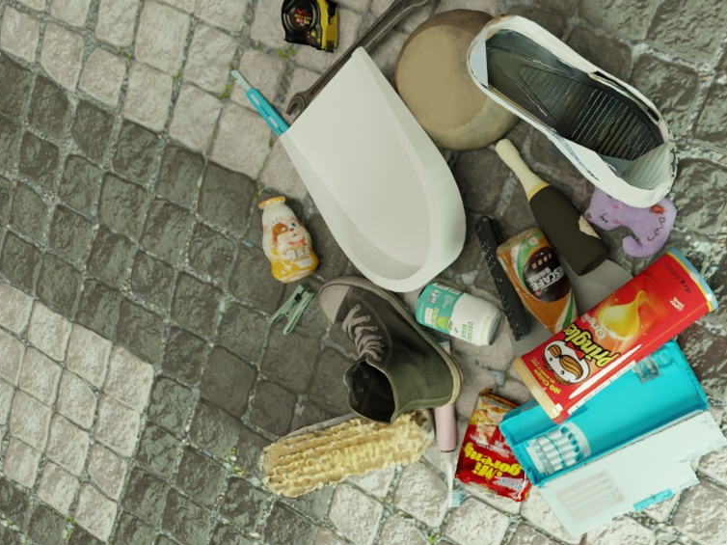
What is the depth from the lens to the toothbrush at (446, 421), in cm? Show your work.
Edges: (440, 342), (451, 507)
Real span parallel to the image plane ≈ 21.1 cm
Span in the image = sqrt((451 - 440)^2 + (507 - 342)^2) = 165 px
Focal length ≈ 880 px
Distance = focal length * real span / span in the image = 880 * 21.1 / 165 = 112.5 cm
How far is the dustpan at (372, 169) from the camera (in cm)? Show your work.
Edges: (315, 98), (443, 270)
Real span parallel to the image plane ≈ 25.6 cm
Span in the image = sqrt((443 - 315)^2 + (270 - 98)^2) = 214 px
Distance = focal length * real span / span in the image = 880 * 25.6 / 214 = 105.3 cm
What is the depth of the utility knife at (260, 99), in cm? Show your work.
Edges: (232, 70), (284, 132)
Real span parallel to the image plane ≈ 10.6 cm
Span in the image = sqrt((284 - 232)^2 + (132 - 70)^2) = 81 px
Distance = focal length * real span / span in the image = 880 * 10.6 / 81 = 115.2 cm
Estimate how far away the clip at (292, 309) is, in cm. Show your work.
Edges: (307, 284), (272, 324)
Real span parallel to the image plane ≈ 7.1 cm
Span in the image = sqrt((307 - 272)^2 + (324 - 284)^2) = 53 px
Distance = focal length * real span / span in the image = 880 * 7.1 / 53 = 117.9 cm
